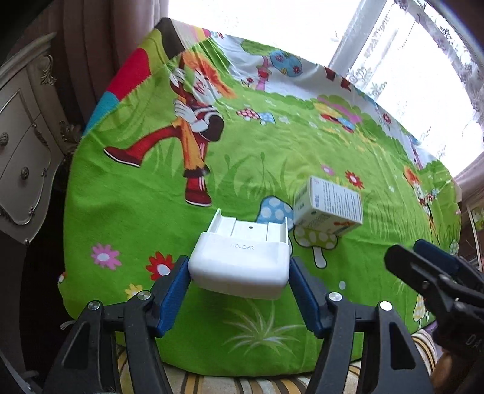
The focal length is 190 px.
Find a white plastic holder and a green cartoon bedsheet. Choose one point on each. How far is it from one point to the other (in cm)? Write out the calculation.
White plastic holder: pixel (237, 257), depth ≈ 10.8 cm
Green cartoon bedsheet: pixel (207, 121), depth ≈ 23.6 cm
Difference across the image ≈ 15.7 cm
Depth difference = 23.6 − 10.8 = 12.8 cm
Straight-line distance = √(difference across the image² + depth difference²) = √(15.7² + 12.8²) = 20.3 cm
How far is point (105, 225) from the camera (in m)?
0.115
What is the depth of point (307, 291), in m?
0.081
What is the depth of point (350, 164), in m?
0.275
